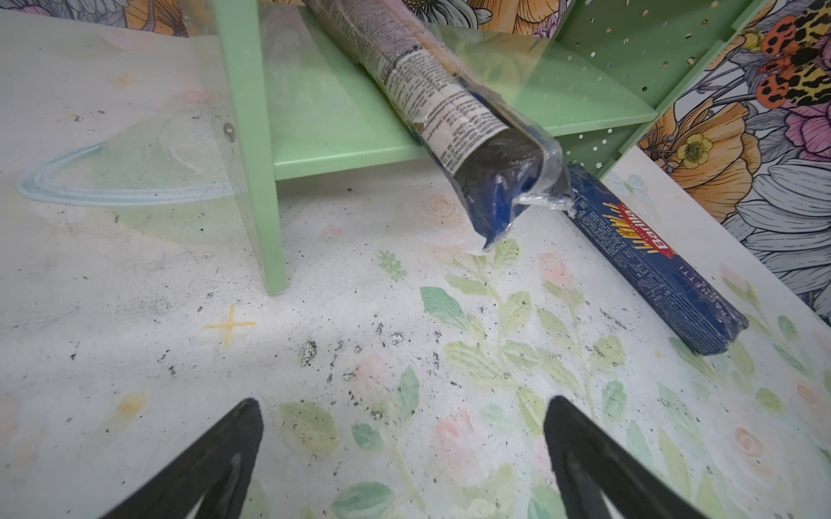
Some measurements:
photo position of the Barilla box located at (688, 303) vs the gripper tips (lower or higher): Higher.
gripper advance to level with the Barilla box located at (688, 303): 0.19 meters.
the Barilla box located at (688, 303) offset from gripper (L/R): 0.31 meters to the right.
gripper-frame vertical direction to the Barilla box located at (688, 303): Down.
